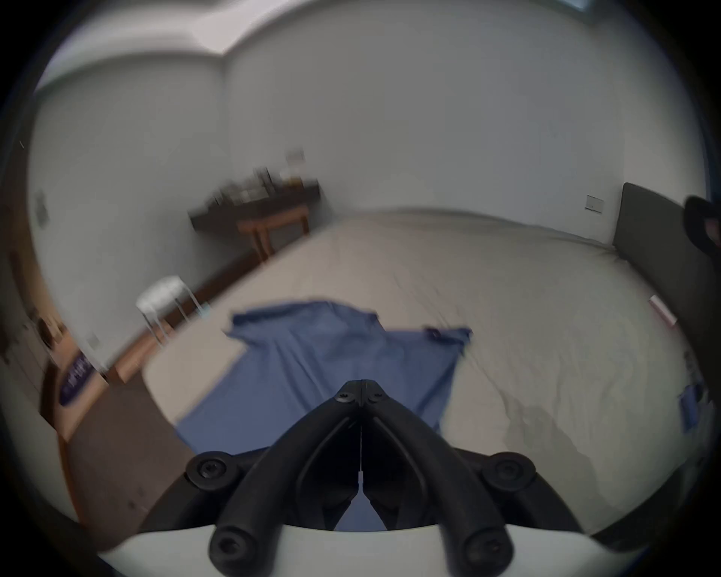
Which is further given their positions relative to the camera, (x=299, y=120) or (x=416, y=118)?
(x=299, y=120)

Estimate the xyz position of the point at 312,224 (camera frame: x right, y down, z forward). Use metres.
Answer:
(-0.404, -0.550, 1.724)

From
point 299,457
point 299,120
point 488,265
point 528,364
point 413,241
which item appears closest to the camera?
point 299,457

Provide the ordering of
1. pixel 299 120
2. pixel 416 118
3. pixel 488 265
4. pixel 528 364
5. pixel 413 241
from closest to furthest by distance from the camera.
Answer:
1. pixel 528 364
2. pixel 488 265
3. pixel 413 241
4. pixel 416 118
5. pixel 299 120

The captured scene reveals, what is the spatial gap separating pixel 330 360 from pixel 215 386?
0.24 meters

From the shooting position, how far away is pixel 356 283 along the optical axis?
1.999 feet

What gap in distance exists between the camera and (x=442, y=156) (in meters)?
1.08

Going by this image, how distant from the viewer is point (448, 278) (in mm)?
591

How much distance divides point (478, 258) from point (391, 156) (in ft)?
3.08

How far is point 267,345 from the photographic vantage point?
423 millimetres

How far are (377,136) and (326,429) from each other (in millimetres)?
1516

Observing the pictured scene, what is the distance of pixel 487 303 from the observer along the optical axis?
48.1 centimetres

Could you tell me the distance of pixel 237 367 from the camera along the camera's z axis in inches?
14.74

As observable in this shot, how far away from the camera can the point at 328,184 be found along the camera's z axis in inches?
58.06

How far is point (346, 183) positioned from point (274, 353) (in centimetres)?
135.8

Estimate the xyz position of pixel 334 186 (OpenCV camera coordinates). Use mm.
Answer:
(-193, -763, 1466)

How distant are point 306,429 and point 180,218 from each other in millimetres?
1979

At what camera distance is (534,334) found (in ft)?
1.22

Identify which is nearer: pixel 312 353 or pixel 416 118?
pixel 312 353

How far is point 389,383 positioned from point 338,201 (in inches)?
57.67

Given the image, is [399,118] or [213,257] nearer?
[399,118]

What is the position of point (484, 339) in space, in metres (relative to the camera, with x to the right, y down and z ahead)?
(0.257, 0.103, 0.389)

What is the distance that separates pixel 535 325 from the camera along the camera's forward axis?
39.3 centimetres
